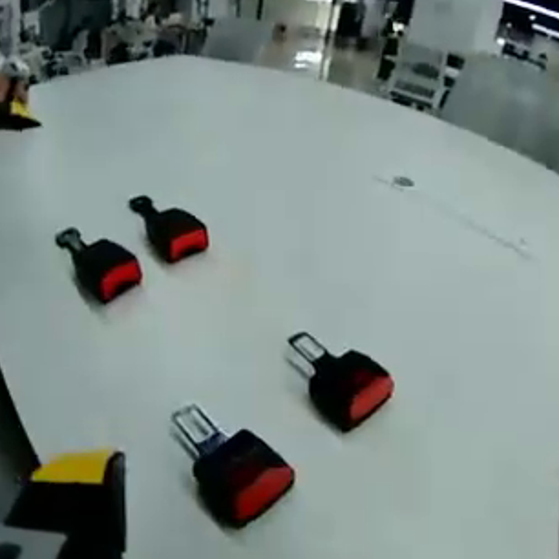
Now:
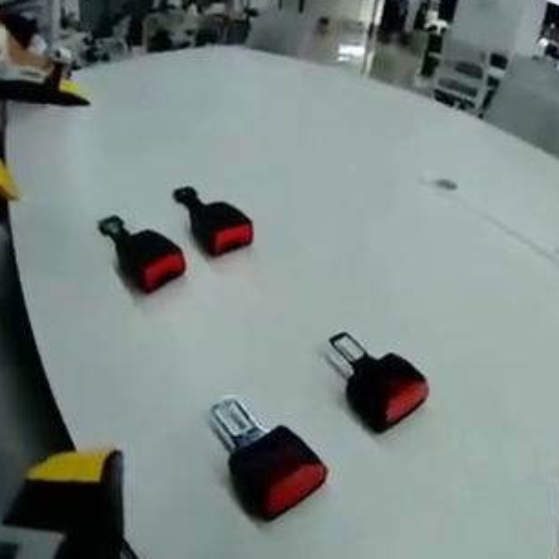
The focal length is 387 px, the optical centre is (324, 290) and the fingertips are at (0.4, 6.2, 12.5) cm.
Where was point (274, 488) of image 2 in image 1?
[241, 494]
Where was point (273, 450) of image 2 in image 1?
[237, 454]
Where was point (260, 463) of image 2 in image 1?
[225, 468]
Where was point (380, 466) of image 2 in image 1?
[349, 465]
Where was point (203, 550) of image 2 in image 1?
out of view
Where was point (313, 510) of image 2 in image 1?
[283, 514]
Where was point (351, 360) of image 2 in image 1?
[312, 360]
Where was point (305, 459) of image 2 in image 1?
[271, 462]
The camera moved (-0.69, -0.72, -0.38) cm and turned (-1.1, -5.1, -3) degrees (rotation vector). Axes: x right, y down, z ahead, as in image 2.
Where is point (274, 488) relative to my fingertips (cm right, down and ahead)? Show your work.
In image 1: (241, 494)
Lens distortion: too large to triangulate
Depth ≈ 20.6 cm
Right of the camera ≈ -3.0 cm
Down from the camera ≈ 11.7 cm
From the fingertips = (right, down, depth) - fingertips = (-3.0, 11.7, 20.6) - (0.4, 6.2, 12.5) = (-3.4, 5.5, 8.1) cm
Would the fingertips close on that exact spot? no
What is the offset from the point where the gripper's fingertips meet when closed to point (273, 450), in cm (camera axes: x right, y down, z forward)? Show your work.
In image 1: (237, 454)
Lens distortion: too large to triangulate
Depth ≈ 22.2 cm
Right of the camera ≈ -3.2 cm
Down from the camera ≈ 9.8 cm
From the fingertips = (right, down, depth) - fingertips = (-3.2, 9.8, 22.2) - (0.4, 6.2, 12.5) = (-3.6, 3.6, 9.7) cm
Would the fingertips close on that exact spot? no
